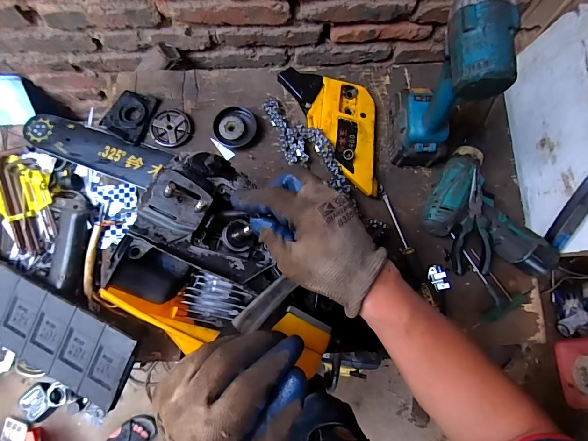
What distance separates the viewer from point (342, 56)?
0.814 metres

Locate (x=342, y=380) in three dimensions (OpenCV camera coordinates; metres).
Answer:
(0.188, 0.622, 1.299)

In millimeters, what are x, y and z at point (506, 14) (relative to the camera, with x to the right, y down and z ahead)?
(209, -203, 328)

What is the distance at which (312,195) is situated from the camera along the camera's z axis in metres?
0.274

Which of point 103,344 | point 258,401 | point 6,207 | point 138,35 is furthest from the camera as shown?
point 138,35

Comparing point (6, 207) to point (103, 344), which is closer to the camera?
point (103, 344)

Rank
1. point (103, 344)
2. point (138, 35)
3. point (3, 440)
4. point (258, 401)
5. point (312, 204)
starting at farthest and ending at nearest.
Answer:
point (3, 440), point (138, 35), point (103, 344), point (312, 204), point (258, 401)

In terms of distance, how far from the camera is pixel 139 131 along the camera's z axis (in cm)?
54.9

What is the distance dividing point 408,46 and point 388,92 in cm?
31.8

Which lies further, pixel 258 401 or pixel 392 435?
pixel 392 435

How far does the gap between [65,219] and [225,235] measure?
0.309 meters

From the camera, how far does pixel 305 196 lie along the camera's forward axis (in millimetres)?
272

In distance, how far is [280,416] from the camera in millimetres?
228

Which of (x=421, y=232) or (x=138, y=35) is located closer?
(x=421, y=232)

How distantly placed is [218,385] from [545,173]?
1.925 ft

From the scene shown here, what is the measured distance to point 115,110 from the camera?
1.810ft

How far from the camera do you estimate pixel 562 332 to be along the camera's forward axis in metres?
1.241

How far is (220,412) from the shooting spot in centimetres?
21.2

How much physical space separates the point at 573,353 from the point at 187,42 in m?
1.610

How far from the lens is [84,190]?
0.545 meters

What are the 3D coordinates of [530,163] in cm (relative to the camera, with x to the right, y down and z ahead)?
(40.6, -9.8, 57.1)

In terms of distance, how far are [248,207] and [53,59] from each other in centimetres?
76.7

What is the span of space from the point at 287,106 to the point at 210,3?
0.268 metres
